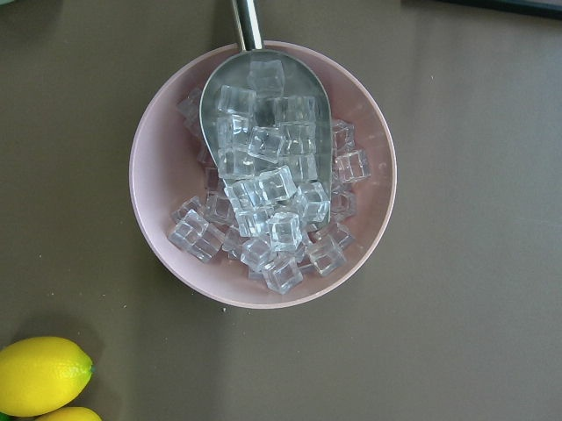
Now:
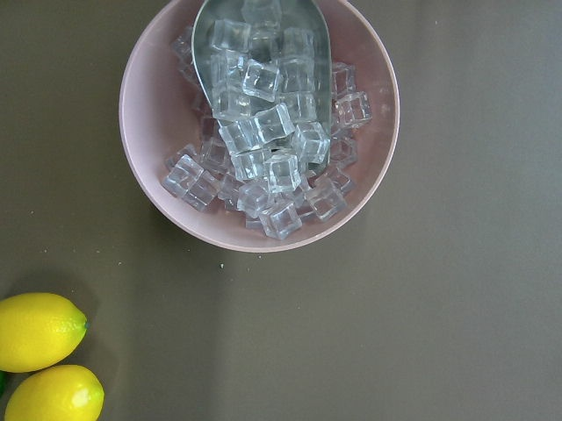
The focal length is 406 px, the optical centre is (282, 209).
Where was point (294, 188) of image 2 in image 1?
[296, 245]
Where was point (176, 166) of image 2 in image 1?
[183, 222]
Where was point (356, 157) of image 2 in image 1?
[355, 210]
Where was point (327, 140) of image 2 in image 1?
[327, 202]
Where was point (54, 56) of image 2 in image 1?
[65, 106]
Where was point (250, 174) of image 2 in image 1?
[254, 232]
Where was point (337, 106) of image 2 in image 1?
[337, 161]
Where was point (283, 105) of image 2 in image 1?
[285, 168]
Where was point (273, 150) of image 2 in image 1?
[276, 207]
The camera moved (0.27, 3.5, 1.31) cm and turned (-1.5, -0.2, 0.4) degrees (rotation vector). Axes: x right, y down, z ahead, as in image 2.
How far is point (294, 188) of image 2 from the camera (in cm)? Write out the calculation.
Match in image 1: (296, 245)
Lens distortion: small
Without the rotation = (296, 245) rotated by (1.5, 0.2, -0.4) degrees = (298, 234)
Shift in y = 234 − 188 = 46 px
Pixels from centre = 234 − 209 = 25 px
Depth = (focal length × move down − pixels from centre × move ahead) ÷ shift = (406 × 3.5 − 25 × 1.31) ÷ 46 = (1421 − 32.75) ÷ 46 = 1388.25 ÷ 46 = 30.2 cm
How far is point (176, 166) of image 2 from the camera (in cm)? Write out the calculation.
Match in image 1: (183, 222)
Lens distortion: small
Without the rotation = (183, 222) rotated by (1.5, 0.2, -0.4) degrees = (185, 212)
Shift in y = 212 − 166 = 46 px
Pixels from centre = 212 − 209 = 3 px
Depth = (focal length × move down − pixels from centre × move ahead) ÷ shift = (406 × 3.5 − 3 × 1.31) ÷ 46 = (1421 − 3.93) ÷ 46 = 1417.07 ÷ 46 = 30.8 cm
